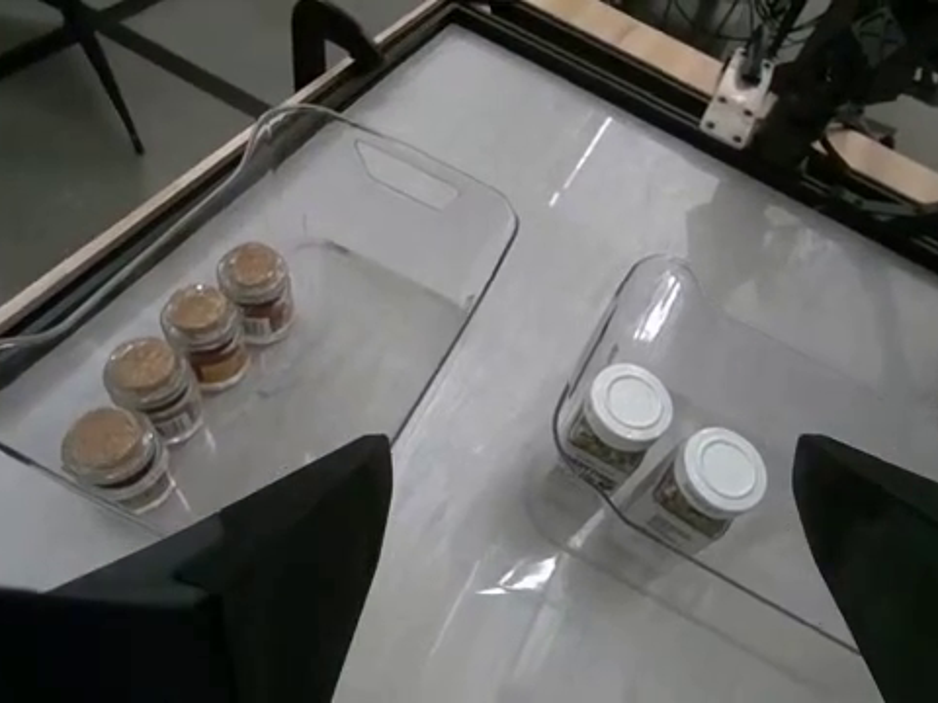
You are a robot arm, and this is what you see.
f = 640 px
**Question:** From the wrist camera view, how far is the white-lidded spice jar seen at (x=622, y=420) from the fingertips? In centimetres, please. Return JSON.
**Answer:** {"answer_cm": 21.1}

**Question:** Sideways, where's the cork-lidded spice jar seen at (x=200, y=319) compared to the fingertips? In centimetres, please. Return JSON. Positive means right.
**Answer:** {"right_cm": -19.8}

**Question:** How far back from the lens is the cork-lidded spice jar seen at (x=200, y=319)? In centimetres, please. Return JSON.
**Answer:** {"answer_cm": 34.5}

